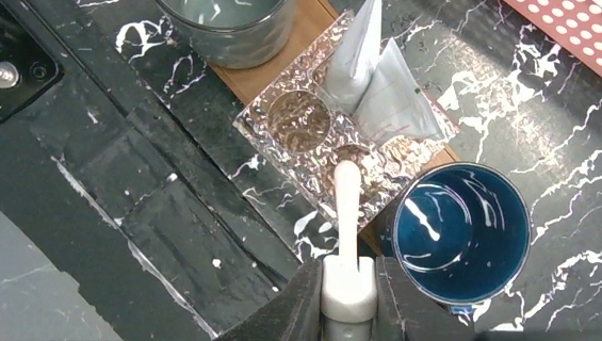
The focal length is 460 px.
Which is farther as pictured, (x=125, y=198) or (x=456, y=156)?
(x=125, y=198)

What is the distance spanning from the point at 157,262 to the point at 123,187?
66mm

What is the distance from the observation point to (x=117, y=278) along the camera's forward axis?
1.247ft

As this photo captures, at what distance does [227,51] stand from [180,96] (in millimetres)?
96

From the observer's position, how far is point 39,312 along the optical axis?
0.379 meters

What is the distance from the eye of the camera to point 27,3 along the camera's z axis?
0.400 m

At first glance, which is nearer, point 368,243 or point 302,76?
point 302,76

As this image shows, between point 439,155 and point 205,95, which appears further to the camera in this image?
point 205,95

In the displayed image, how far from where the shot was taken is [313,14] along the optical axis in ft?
1.202

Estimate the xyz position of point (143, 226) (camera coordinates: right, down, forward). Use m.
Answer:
(-0.125, 0.046, 0.385)

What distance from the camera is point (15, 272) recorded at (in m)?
0.381

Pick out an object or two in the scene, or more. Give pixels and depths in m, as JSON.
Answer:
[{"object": "blue mug", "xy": [458, 230], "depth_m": 0.348}, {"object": "white toothbrush", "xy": [347, 204], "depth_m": 0.146}, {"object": "toothpaste tube", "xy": [386, 92], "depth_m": 0.222}, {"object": "brown tray", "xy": [312, 14], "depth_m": 0.366}]

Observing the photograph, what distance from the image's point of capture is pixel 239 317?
38.2cm

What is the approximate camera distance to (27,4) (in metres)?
0.400

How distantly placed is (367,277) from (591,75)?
0.376m

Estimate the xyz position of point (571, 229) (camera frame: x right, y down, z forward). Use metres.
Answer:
(0.242, 0.052, 0.384)

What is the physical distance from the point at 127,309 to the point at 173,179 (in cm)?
11.0

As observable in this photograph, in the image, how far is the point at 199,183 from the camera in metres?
0.392
